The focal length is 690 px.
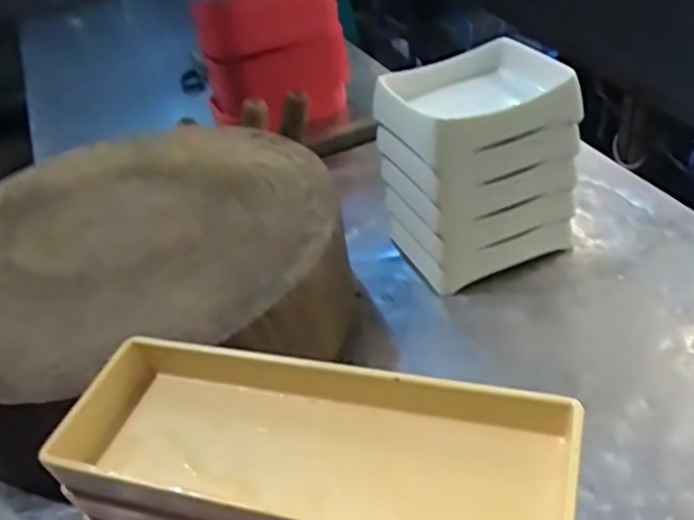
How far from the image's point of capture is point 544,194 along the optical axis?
0.654m

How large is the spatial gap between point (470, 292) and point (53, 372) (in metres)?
0.376

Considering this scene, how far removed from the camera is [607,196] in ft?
2.513

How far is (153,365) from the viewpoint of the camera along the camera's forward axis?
44.4cm

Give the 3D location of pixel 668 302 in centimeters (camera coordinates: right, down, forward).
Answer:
(29.1, 3.9, 62.7)

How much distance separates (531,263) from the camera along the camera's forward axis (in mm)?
691

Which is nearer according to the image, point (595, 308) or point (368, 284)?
point (595, 308)

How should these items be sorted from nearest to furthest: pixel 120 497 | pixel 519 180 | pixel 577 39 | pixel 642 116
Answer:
pixel 120 497, pixel 519 180, pixel 642 116, pixel 577 39

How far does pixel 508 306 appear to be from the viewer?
65.5cm

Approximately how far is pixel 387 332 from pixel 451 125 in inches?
7.97

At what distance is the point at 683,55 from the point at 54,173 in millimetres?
1233

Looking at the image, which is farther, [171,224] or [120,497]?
[171,224]

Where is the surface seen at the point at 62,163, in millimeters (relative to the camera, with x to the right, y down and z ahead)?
(-297, -100, 720)

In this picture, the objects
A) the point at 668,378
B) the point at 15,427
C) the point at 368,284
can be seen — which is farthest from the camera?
the point at 368,284

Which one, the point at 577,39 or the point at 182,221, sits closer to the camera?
the point at 182,221

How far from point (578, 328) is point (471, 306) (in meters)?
0.098

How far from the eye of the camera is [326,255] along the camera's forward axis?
0.574m

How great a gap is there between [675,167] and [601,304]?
3.294 ft

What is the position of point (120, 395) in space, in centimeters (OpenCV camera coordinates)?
(-14.2, 8.5, 43.5)

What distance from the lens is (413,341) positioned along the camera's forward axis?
0.633 m

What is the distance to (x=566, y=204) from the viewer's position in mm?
677

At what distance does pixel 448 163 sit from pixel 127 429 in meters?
0.328

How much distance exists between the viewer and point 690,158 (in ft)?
4.901
